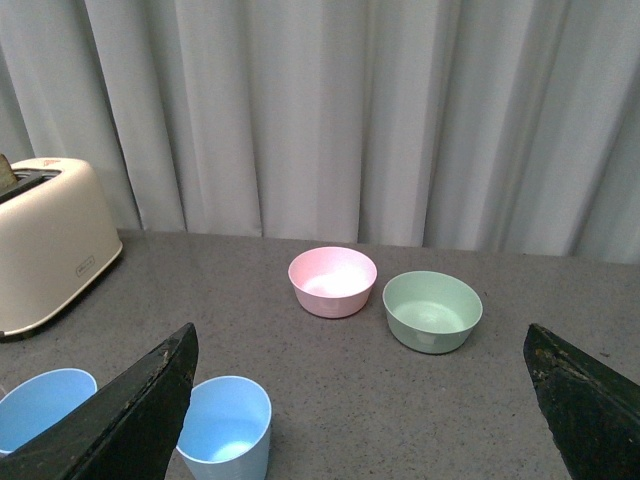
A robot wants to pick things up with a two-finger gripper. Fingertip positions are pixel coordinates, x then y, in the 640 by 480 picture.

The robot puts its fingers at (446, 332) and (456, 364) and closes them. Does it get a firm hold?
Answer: Yes

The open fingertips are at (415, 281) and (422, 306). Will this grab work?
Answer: Yes

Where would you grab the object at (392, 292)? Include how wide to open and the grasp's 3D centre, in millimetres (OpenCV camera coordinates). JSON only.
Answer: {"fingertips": [[448, 328], [491, 315]], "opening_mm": 65, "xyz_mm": [185, 95, 490]}

